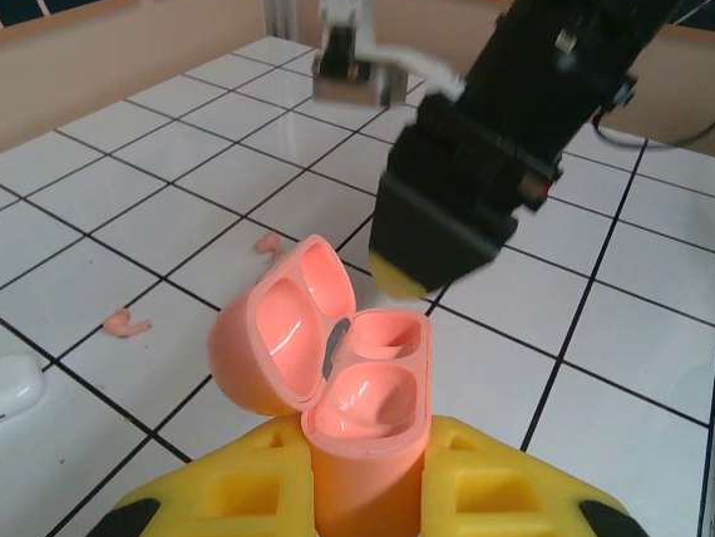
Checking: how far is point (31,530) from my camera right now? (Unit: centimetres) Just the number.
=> 26.7
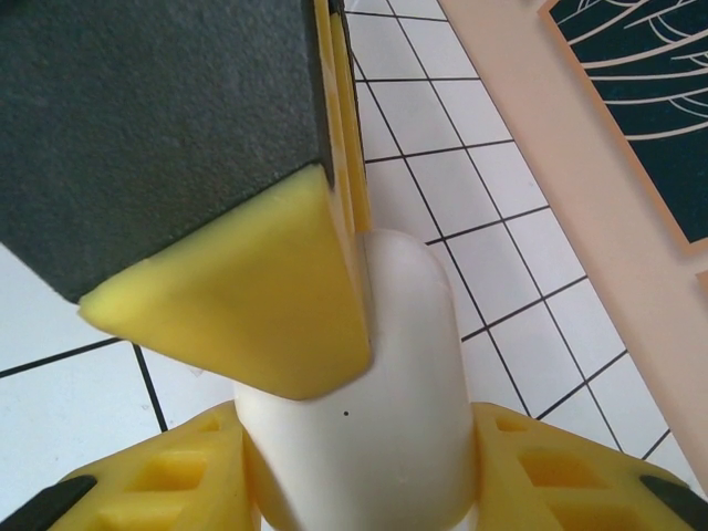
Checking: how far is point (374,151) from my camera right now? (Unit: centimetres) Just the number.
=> 45.5
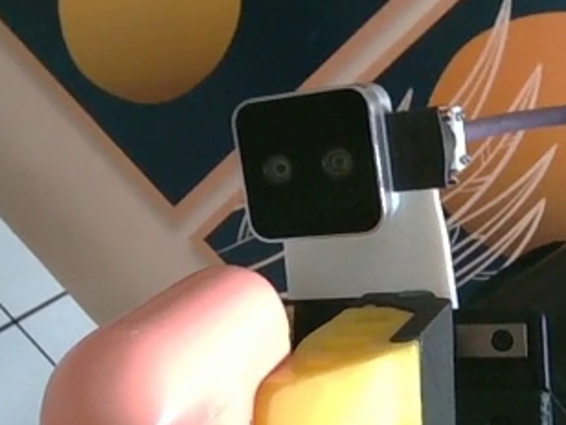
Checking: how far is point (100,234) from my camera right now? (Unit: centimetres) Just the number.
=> 73.2
